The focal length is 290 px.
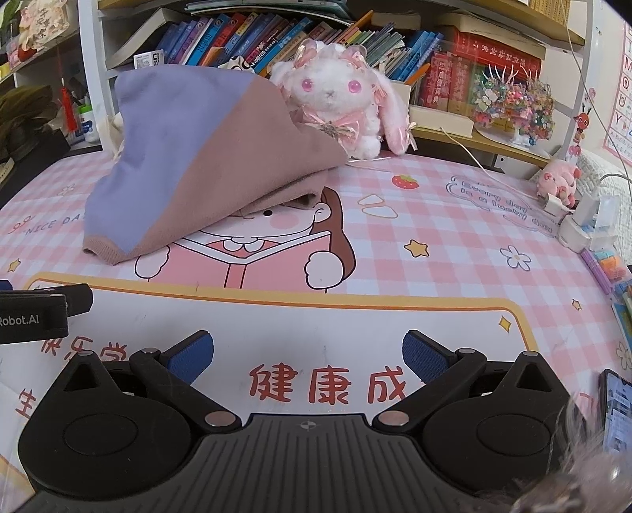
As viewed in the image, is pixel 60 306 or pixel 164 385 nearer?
pixel 164 385

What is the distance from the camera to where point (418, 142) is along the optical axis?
0.459 metres

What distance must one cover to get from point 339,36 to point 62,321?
55.4cm

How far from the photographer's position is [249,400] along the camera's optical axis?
0.546ft

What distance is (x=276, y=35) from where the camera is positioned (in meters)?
0.403

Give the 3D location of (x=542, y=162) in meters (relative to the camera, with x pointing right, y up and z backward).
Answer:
(0.475, 0.201, -0.421)

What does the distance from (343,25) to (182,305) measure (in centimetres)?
52.7

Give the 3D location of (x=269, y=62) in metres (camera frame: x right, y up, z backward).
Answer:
(-0.065, 0.368, -0.446)

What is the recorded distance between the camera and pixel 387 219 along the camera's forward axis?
307 millimetres

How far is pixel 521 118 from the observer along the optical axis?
39.7cm

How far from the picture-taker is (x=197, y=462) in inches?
1.56

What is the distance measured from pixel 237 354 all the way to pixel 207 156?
0.652ft

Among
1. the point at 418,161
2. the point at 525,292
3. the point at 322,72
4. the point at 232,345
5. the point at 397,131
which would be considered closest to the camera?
the point at 232,345

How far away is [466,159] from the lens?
0.477 meters

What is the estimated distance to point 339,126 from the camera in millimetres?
372

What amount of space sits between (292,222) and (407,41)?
44.4 cm

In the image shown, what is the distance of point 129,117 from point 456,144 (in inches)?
20.46

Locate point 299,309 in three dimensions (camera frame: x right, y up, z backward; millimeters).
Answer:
(-5, -35, -220)

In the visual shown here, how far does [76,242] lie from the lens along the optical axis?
0.899 feet

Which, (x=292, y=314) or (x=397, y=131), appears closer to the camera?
(x=292, y=314)

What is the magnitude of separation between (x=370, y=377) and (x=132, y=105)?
1.391 ft

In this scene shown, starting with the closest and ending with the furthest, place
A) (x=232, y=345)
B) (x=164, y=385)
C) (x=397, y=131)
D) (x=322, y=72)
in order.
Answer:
(x=164, y=385) < (x=232, y=345) < (x=322, y=72) < (x=397, y=131)

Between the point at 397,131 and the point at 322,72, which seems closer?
the point at 322,72
